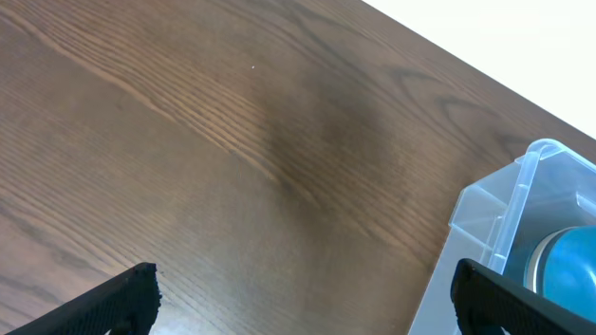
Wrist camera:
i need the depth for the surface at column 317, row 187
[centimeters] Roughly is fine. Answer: About 41 centimeters.
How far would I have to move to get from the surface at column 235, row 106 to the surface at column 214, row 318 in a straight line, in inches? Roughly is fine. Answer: roughly 10 inches
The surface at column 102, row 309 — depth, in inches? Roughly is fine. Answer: The depth is 3 inches.
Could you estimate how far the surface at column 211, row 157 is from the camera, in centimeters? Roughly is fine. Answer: Its depth is about 40 centimeters.
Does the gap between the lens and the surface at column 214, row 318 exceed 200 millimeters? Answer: Yes
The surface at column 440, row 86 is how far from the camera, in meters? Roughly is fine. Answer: About 0.49 meters.
